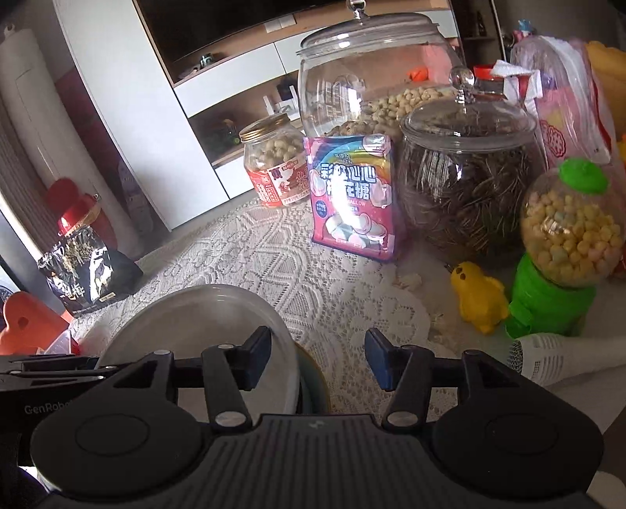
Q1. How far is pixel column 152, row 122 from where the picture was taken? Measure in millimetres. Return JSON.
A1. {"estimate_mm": 1270}

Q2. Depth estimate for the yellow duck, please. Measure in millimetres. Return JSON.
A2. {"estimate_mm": 217}

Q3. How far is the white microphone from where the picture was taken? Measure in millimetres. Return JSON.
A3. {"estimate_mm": 149}

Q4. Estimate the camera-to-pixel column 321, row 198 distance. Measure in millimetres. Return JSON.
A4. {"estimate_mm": 352}

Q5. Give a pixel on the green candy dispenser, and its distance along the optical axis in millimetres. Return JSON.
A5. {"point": [563, 251], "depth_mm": 135}

